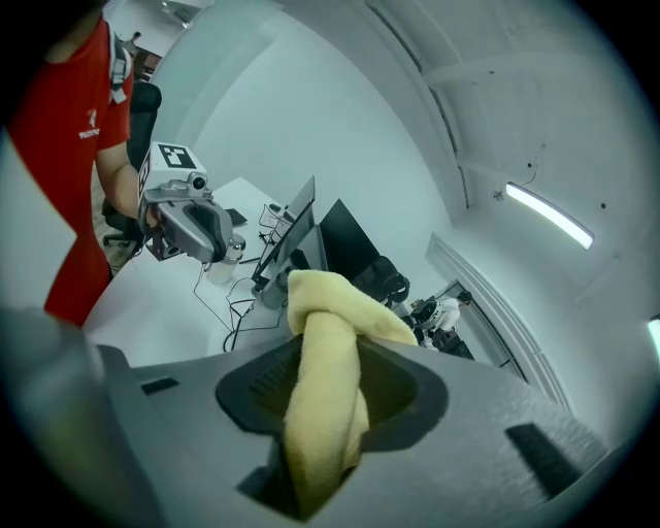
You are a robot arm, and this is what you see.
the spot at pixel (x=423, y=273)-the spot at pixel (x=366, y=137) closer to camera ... the spot at pixel (x=366, y=137)
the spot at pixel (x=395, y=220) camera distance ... 2.6 m
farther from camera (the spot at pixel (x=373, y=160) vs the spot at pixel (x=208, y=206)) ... the spot at pixel (x=373, y=160)
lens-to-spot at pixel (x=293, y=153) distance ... 1.7 m
